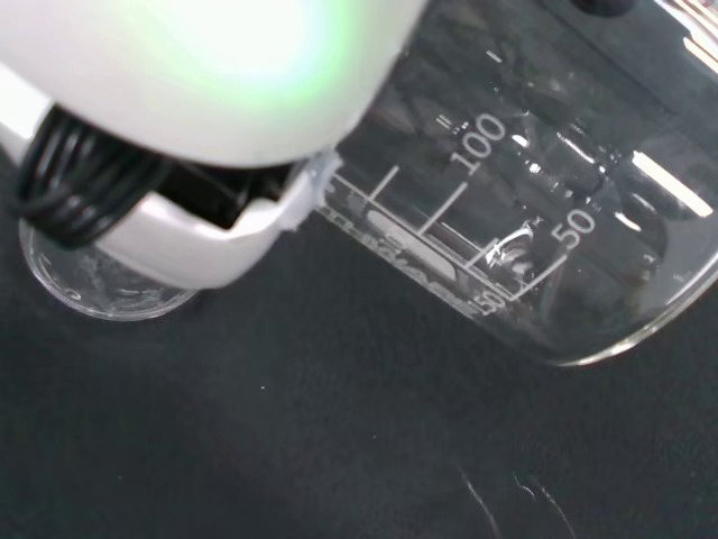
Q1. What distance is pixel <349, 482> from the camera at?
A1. 234 millimeters.

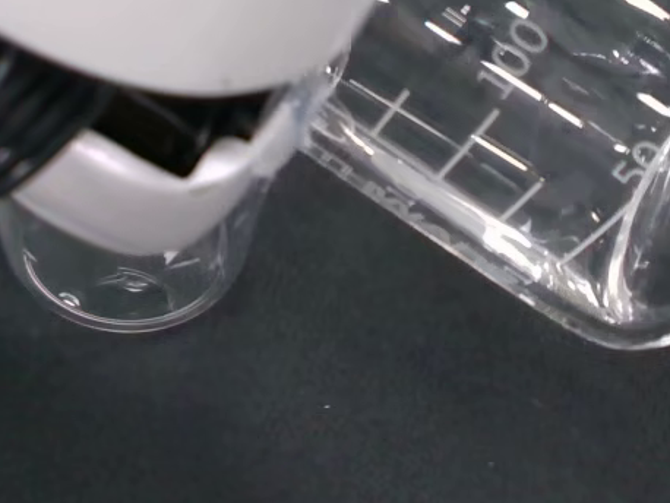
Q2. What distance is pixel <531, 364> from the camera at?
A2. 245 millimeters.

